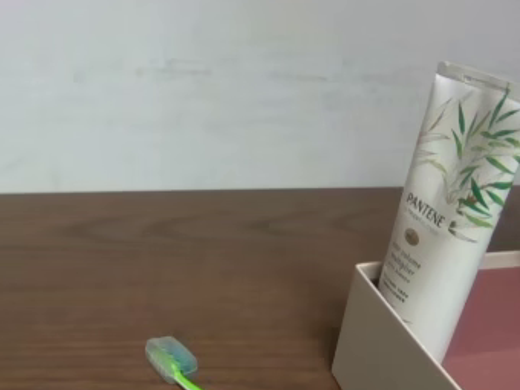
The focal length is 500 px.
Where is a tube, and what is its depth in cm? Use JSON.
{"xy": [484, 107], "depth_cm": 22.8}
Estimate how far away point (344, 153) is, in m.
0.639
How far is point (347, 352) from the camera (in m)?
0.327
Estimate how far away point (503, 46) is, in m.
0.598
